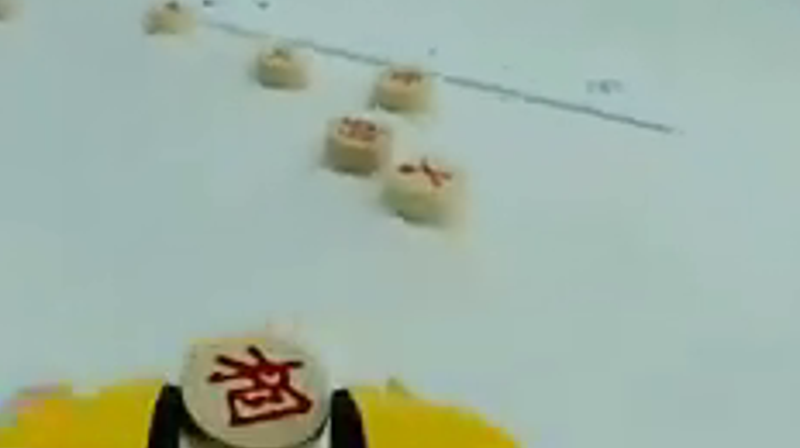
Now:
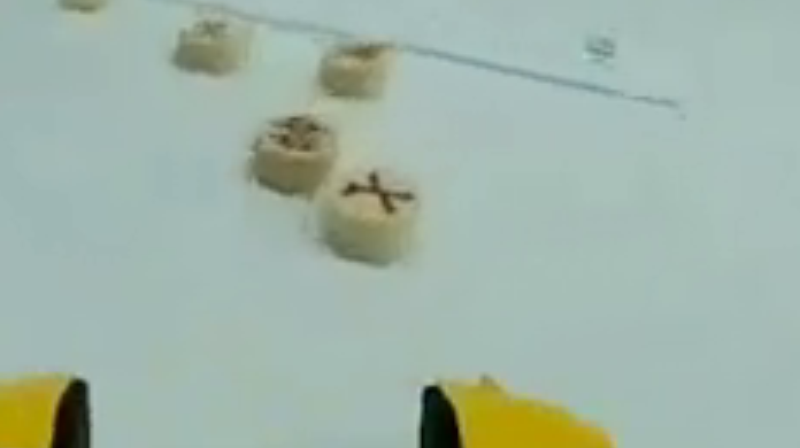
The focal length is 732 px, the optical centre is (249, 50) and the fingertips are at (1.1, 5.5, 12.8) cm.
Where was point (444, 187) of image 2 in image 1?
[487, 185]
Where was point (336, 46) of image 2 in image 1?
[386, 72]
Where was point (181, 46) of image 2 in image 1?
[257, 65]
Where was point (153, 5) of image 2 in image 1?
[221, 33]
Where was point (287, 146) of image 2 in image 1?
[352, 138]
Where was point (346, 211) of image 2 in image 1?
[403, 192]
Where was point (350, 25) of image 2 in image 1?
[391, 57]
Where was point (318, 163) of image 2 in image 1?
[377, 154]
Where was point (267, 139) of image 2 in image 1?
[334, 134]
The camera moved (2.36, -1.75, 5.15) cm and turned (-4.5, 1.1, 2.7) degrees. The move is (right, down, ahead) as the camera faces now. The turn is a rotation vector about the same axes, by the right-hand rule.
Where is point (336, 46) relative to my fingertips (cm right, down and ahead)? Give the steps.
Same point in image 1: (386, 72)
Lens distortion: small
Corrected for the turn = (386, 72) rotated by (4.5, -1.1, -2.7) degrees = (371, 8)
Disparity in y = 8 - 46 = -38 px
Pixels from centre = 8 - 50 = -42 px
Depth = (focal length · move down - pixels from centre · move ahead) / disparity = (732 · (-1.75) - (-42) · 5.15) / (-38) = (-1281 - (-216.3)) / (-38) = -1064.7 / (-38) = 28.0 cm
Right of the camera = (x - centre x) · depth / focal length = (336 - 249) · 28.0 / 732 = 3.3 cm
Down from the camera = (y - centre y) · depth / focal length = (46 - 50) · 28.0 / 732 = -0.2 cm
Offset = (right, down, depth) - fingertips = (3.3, -0.2, 28.0) - (1.1, 5.5, 12.8) = (2.2, -5.7, 15.2) cm
If I closed now, would that point be between the fingertips? no
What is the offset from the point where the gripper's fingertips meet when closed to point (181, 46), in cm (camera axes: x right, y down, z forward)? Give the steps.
Same point in image 1: (257, 65)
Lens distortion: small
Corrected for the turn = (257, 65) rotated by (4.5, -1.1, -2.7) degrees = (242, 7)
Disparity in x = 242 - 181 = 61 px
Pixels from centre = 242 - 249 = -7 px
Depth = (focal length · move right - pixels from centre · move ahead) / disparity = (732 · 2.36 - (-7) · 5.15) / 61 = (1727.52 - (-36.05)) / 61 = 1763.57 / 61 = 28.9 cm
Right of the camera = (x - centre x) · depth / focal length = (181 - 249) · 28.9 / 732 = -2.7 cm
Down from the camera = (y - centre y) · depth / focal length = (46 - 50) · 28.9 / 732 = -0.2 cm
Offset = (right, down, depth) - fingertips = (-2.7, -0.2, 28.9) - (1.1, 5.5, 12.8) = (-3.8, -5.7, 16.1) cm
If I closed now, would that point be between the fingertips? no
